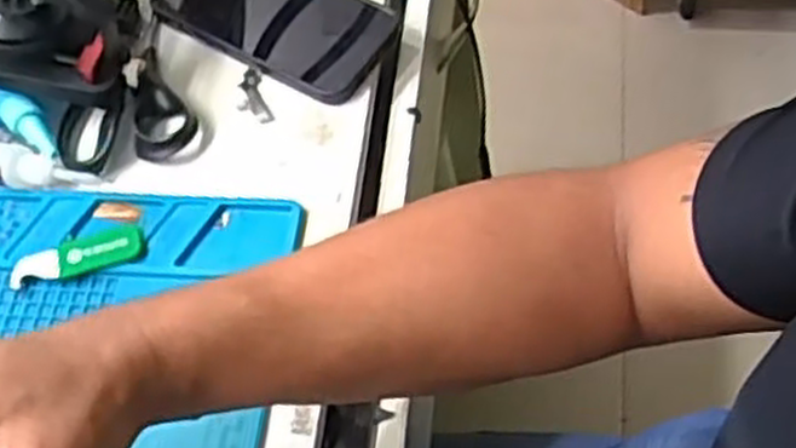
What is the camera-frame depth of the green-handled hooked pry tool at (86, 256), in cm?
52.5
